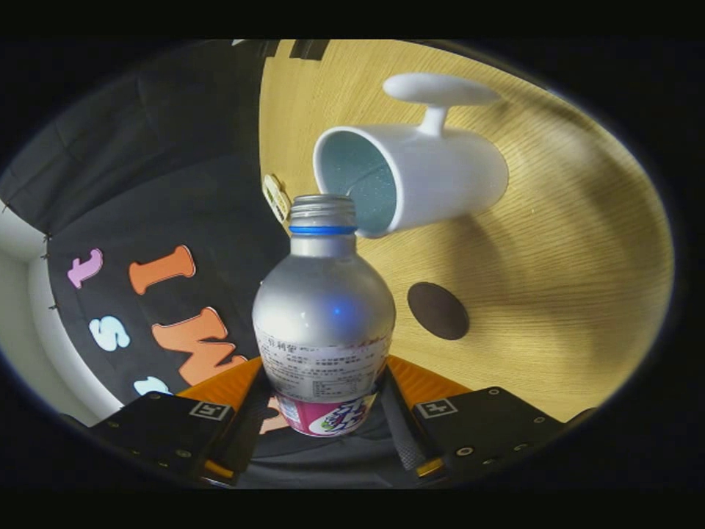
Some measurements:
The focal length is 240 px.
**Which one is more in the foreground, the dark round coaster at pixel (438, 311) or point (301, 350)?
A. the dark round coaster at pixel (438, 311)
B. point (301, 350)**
B. point (301, 350)

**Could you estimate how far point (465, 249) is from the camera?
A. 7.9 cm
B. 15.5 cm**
B. 15.5 cm

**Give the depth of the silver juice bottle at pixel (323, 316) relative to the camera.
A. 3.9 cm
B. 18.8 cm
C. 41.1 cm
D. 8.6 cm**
D. 8.6 cm

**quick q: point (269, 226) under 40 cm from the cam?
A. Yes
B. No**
B. No

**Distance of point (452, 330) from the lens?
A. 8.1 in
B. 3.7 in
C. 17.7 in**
A. 8.1 in

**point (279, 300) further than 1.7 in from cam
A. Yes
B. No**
A. Yes

